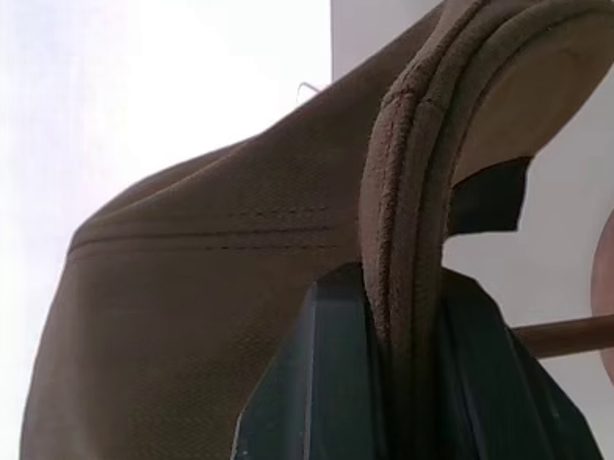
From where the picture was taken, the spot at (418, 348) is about 0.073m away.
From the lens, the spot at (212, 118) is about 0.702m away.
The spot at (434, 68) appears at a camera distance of 0.080m.
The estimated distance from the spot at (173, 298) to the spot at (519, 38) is 0.087m.
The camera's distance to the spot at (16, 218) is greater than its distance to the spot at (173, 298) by 0.513m.
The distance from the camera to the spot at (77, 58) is 0.651m.
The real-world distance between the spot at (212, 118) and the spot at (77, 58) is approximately 0.152m.
